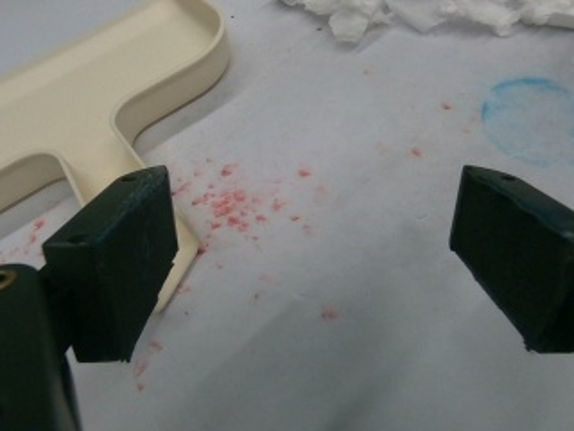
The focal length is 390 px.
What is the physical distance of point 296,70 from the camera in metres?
0.192

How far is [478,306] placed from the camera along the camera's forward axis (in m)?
0.120

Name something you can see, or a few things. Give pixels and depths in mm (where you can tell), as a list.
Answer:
- cream dustpan (49,117): 196 mm
- faint blue ring (544,119)

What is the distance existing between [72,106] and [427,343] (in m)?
0.196

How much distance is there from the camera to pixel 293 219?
146 millimetres

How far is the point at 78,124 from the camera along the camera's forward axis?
191mm

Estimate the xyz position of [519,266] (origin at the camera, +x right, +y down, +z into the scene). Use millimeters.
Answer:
(49, 11, 81)

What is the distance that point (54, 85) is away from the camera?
0.210 metres

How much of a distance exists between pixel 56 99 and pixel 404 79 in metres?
0.176

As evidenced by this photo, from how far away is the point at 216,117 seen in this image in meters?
0.181

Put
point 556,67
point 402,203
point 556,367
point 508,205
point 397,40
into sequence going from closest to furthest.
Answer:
point 508,205 → point 556,367 → point 402,203 → point 556,67 → point 397,40

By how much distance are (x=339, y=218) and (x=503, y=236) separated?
0.065 m

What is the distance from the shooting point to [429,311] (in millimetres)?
122

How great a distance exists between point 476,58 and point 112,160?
0.174 metres

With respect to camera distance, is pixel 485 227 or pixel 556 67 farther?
pixel 556 67

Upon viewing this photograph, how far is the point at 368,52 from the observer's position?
0.628 ft

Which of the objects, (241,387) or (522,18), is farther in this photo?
(522,18)

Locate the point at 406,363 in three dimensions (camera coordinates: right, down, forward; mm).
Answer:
(35, 44, 114)
